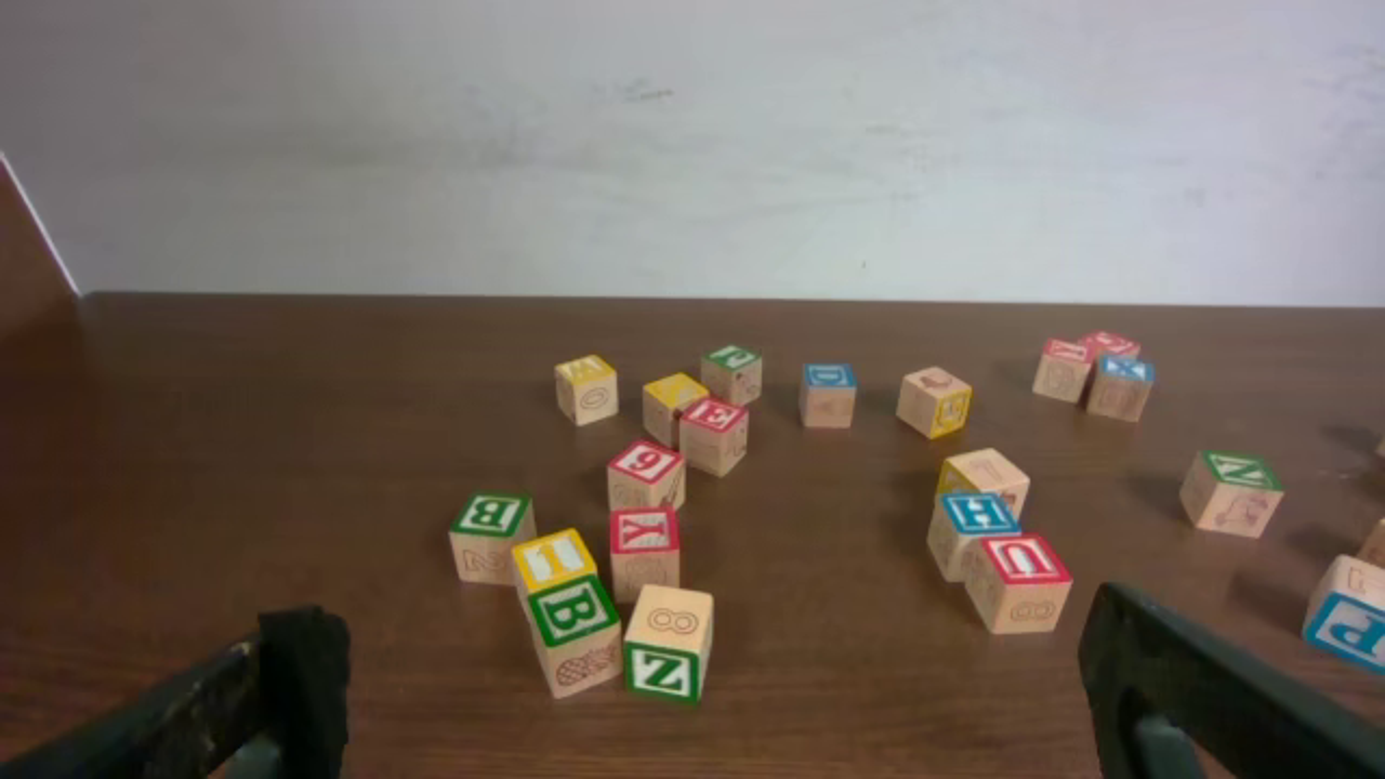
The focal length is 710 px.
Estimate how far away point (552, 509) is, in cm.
37.9
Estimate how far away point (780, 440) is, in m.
0.44
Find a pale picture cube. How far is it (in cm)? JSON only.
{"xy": [589, 401], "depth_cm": 44.7}
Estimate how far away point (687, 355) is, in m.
0.53
